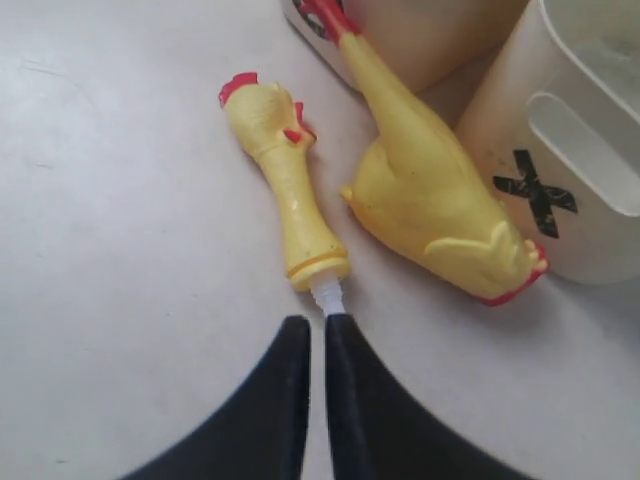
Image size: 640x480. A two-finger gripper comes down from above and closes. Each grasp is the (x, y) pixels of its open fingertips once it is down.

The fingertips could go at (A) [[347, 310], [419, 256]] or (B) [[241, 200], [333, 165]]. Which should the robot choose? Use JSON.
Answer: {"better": "B", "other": "finger_hits_object"}

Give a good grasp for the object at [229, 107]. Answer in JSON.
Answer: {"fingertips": [[252, 197], [323, 177]]}

